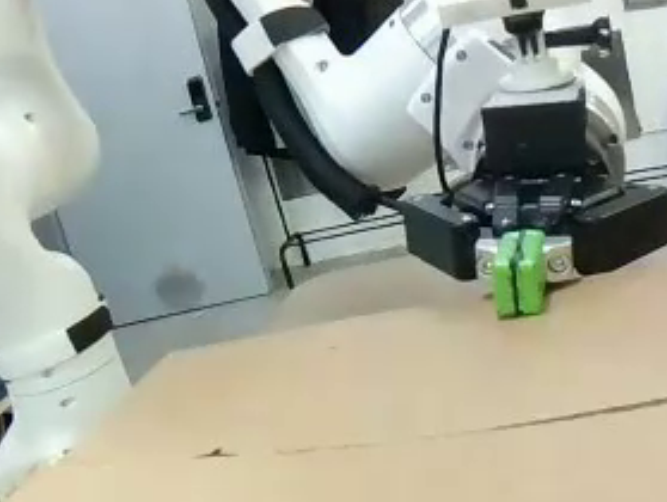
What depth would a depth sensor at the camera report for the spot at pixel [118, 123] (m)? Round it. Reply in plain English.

The camera's distance to the spot at pixel [118, 123] comes out to 3.9 m.

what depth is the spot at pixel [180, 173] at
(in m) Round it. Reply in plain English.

The depth of the spot at pixel [180, 173] is 3.9 m.

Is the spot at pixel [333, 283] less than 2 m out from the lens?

Yes.

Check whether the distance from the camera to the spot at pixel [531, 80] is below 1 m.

Yes.

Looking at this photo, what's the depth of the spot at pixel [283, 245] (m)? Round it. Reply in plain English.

In this image, the depth of the spot at pixel [283, 245] is roughly 4.3 m.

